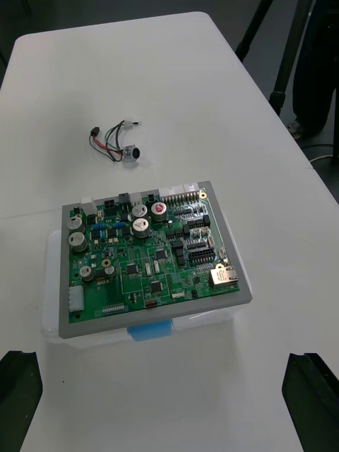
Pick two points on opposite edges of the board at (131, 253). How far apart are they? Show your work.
Physical span ≈ 16.9 cm
Edges: (69, 266), (220, 236)
Span in the image = √((220 - 69)² + (266 - 236)²) = 154 px
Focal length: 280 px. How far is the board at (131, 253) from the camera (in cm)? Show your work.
Distance = focal length · physical span / span in the image = 280 · 16.9 / 154 = 30.7 cm
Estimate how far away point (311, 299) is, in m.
0.412
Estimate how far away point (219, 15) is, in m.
2.794
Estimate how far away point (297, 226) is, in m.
0.487
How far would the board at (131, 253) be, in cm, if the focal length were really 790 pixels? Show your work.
Distance = focal length · physical span / span in the image = 790 · 16.9 / 154 = 86.7 cm
